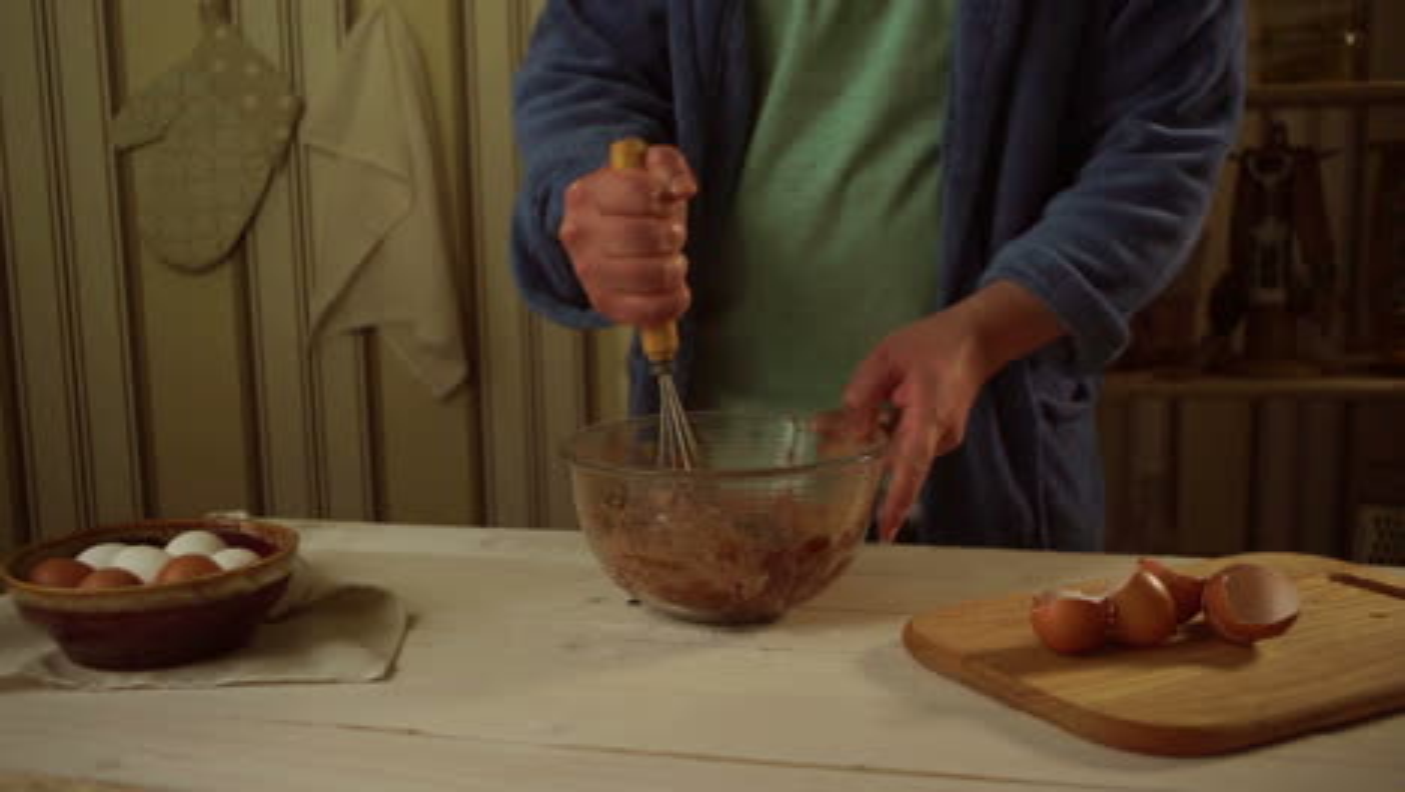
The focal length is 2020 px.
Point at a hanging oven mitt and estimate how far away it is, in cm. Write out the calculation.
Position in the image: (205, 145)
Opposite edges: (172, 262), (238, 34)
Span in pixels = √((238 − 172)² + (262 − 34)²) = 237 px
Real span ≈ 26.5 cm
Distance = focal length × real span ÷ span in pixels = 2020 × 26.5 ÷ 237 = 225.9 cm
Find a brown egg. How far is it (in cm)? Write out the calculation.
Position in the image: (1250, 604)
Opposite edges: (1205, 601), (1298, 604)
Span in pixels = √((1298 − 1205)² + (604 − 601)²) = 93 px
Real span ≈ 4.4 cm
Distance = focal length × real span ÷ span in pixels = 2020 × 4.4 ÷ 93 = 95.6 cm
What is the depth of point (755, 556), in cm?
99.9
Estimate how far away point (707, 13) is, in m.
1.28
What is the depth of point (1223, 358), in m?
1.96
